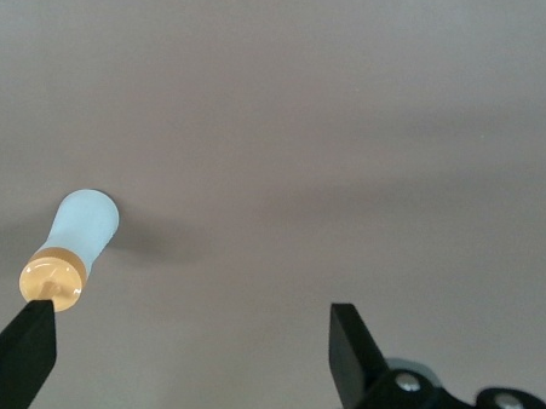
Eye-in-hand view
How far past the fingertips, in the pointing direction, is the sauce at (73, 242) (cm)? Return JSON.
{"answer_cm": 26.2}
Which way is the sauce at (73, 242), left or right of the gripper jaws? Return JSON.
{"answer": "left"}
